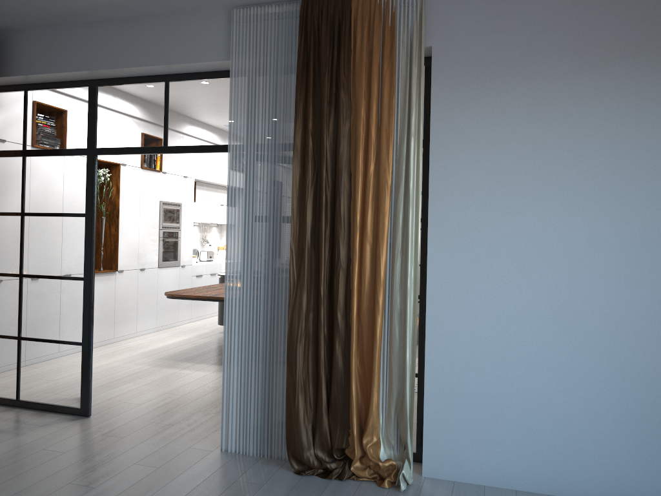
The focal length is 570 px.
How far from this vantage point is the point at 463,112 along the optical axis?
3.54m

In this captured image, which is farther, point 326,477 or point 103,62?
point 103,62

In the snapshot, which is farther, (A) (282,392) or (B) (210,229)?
(B) (210,229)

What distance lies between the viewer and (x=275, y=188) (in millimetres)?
3838

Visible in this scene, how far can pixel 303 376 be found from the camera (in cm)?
361

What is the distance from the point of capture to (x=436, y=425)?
140 inches

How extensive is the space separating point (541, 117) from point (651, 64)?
64 cm

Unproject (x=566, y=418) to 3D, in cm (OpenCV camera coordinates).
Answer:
(138, 108, 335)

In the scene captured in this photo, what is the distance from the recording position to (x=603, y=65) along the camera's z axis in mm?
3311

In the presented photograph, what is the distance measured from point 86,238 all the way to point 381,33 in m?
2.80

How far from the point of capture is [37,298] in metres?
4.74

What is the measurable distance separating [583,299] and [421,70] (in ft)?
5.52

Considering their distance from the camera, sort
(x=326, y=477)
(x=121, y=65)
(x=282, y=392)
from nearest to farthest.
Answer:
(x=326, y=477)
(x=282, y=392)
(x=121, y=65)

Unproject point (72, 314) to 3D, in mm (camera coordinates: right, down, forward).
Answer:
(-2088, 657, 4634)

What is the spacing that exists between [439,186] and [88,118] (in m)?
2.89

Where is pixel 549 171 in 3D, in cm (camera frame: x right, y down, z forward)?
(130, -36, 339)

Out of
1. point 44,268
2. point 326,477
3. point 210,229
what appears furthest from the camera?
point 210,229

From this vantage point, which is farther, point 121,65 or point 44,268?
point 44,268

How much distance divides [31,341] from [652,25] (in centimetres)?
502

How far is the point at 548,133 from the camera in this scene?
11.1 feet

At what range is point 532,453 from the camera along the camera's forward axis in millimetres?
3400

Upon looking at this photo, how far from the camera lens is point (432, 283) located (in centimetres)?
358

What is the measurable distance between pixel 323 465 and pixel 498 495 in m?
1.04
